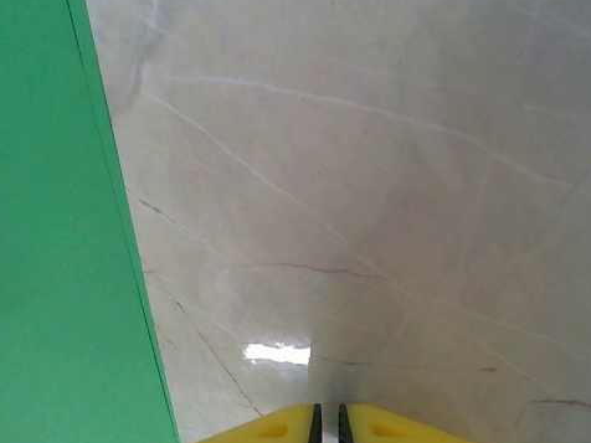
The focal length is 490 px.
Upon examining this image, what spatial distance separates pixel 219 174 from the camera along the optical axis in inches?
3.49

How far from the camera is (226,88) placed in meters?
0.084

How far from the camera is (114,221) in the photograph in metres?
0.102

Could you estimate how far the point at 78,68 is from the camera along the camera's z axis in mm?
94

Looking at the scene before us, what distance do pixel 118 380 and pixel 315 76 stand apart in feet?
0.273

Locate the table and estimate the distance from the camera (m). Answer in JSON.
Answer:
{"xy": [452, 169], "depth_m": 0.072}

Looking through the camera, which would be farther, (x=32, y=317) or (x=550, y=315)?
(x=32, y=317)

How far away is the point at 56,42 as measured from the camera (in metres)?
0.094

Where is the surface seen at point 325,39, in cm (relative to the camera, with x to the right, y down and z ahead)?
(0.5, -2.7, 7.5)

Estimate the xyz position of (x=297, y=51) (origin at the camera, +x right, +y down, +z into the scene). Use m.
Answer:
(0.000, -0.026, 0.077)

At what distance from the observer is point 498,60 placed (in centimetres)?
6.6

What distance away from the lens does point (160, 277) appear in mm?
101

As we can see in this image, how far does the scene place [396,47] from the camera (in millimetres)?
71

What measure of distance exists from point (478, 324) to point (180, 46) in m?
0.068

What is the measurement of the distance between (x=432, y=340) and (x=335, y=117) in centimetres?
4.0

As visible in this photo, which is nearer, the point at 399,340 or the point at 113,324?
the point at 399,340

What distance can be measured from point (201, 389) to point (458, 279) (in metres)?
0.061

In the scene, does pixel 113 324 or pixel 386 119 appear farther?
pixel 113 324
